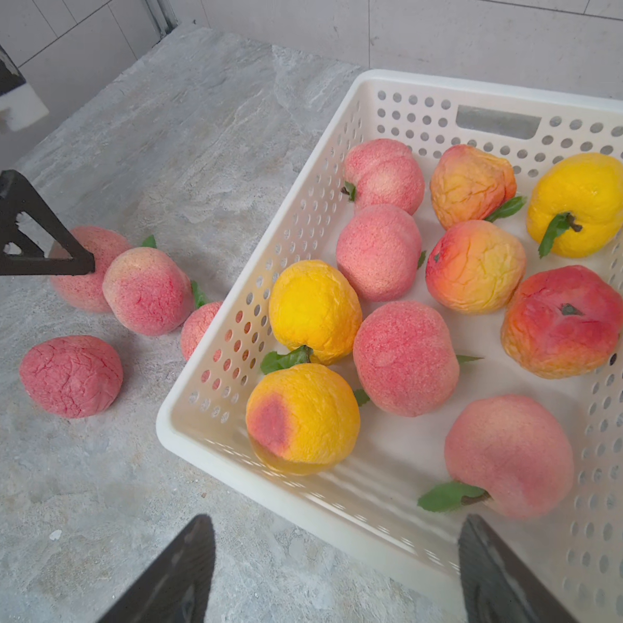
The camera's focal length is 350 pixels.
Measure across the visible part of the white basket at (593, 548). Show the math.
True span ≈ 34.1 cm
Edges: (403, 583), (445, 78)
Span in pixels = √((445 − 403)² + (583 − 78)²) = 507 px
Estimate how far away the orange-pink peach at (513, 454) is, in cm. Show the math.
True span ≈ 5.6 cm
Edges: (486, 491), (546, 410)
Span in pixels = √((546 − 486)² + (491 − 410)²) = 101 px
Depth = focal length × true span ÷ span in pixels = 350 × 5.6 ÷ 101 = 19.4 cm
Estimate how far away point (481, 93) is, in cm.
28.8
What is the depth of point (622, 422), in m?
0.202
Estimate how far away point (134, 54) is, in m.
0.635
